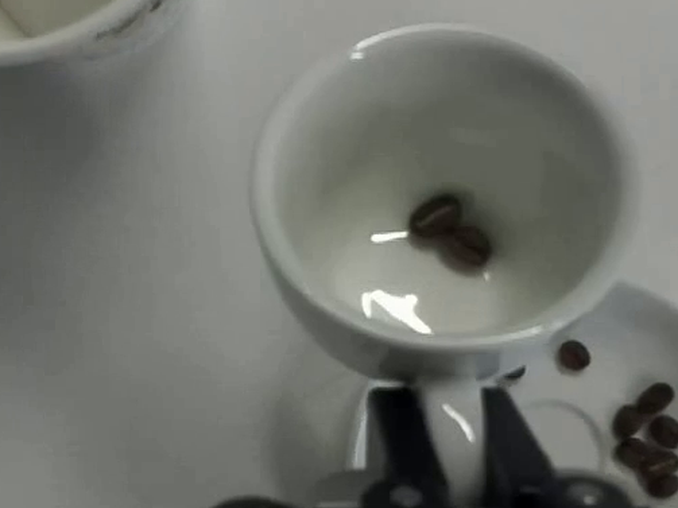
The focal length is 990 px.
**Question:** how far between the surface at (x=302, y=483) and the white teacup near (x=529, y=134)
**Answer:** Approximately 0.16 m.

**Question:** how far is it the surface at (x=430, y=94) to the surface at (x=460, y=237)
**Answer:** Approximately 0.03 m.

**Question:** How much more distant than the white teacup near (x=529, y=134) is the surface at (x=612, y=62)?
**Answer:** Approximately 0.12 m.

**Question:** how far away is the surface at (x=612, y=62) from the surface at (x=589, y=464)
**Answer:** Approximately 0.12 m.

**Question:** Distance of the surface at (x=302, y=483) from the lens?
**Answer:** Approximately 0.30 m.

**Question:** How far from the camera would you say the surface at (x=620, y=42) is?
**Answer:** Approximately 0.30 m.

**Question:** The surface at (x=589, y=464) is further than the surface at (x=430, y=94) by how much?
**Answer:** Approximately 0.12 m.

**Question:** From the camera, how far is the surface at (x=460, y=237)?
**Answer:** Approximately 0.20 m.

